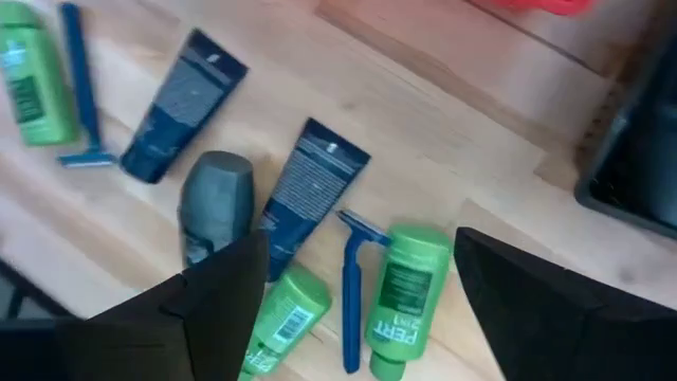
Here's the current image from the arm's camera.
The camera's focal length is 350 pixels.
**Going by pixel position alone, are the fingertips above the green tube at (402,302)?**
yes

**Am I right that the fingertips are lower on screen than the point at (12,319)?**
no

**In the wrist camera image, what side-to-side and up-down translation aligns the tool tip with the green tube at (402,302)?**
0.027 m to the right, 0.074 m down

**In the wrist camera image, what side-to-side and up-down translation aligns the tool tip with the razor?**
0.001 m to the left, 0.072 m down

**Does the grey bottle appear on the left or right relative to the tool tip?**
left

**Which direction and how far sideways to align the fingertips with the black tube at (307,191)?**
0.029 m to the left

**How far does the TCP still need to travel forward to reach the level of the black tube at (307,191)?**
0.102 m

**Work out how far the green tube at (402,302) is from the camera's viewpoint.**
0.196 m

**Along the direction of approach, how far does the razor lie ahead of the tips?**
0.080 m

